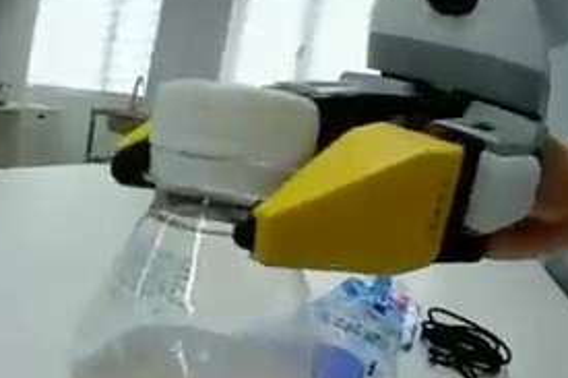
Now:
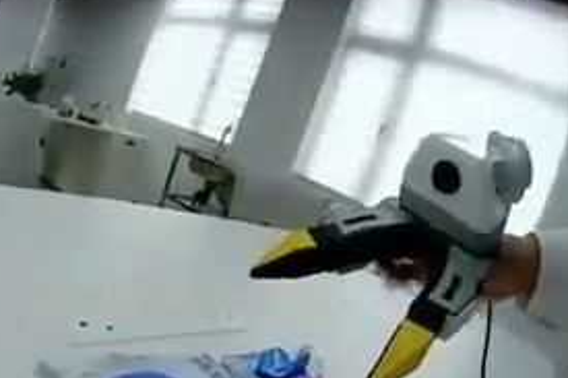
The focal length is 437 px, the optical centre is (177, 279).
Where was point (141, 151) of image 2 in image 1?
[54, 122]
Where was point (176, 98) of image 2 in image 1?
[77, 62]
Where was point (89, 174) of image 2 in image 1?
[4, 159]
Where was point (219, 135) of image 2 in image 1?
[131, 89]
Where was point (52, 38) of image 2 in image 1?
out of view
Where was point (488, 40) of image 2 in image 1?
out of view
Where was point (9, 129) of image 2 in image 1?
out of view
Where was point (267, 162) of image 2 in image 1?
hidden
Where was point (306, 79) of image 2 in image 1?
[212, 15]
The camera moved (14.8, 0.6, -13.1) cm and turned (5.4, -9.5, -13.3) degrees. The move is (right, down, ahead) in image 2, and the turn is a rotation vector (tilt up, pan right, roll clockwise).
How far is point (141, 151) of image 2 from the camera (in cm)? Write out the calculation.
Same point in image 1: (54, 122)
Lens distortion: too large to triangulate
Depth by eye ≈ 354.4 cm
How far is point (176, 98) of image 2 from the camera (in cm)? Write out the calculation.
Same point in image 1: (77, 62)
Lens distortion: too large to triangulate
Depth by eye ≈ 401.2 cm
